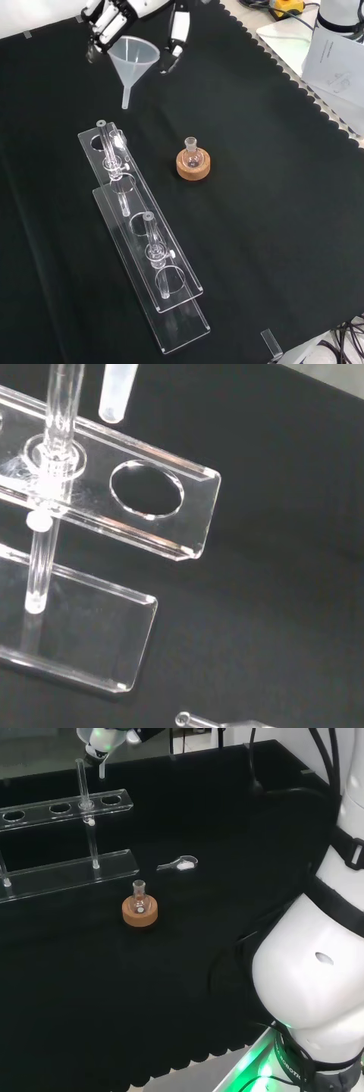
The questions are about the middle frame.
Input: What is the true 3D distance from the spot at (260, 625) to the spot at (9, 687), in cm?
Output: Estimated: 23.7 cm.
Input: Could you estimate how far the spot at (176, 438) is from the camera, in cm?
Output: It's about 64.7 cm away.
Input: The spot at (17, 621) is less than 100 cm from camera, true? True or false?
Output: True
